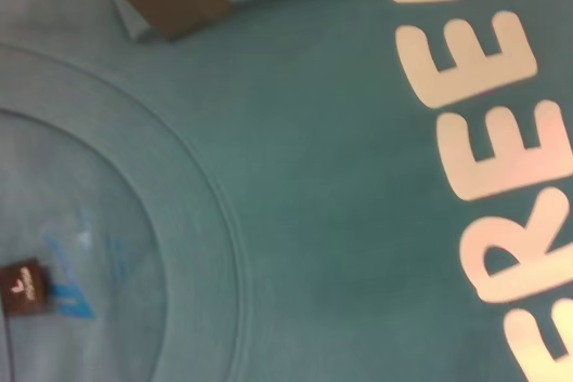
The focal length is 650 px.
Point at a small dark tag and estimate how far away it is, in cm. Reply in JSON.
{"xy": [23, 279], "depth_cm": 21.8}
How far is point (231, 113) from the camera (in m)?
0.248
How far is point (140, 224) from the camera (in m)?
0.230
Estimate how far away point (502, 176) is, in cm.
25.8
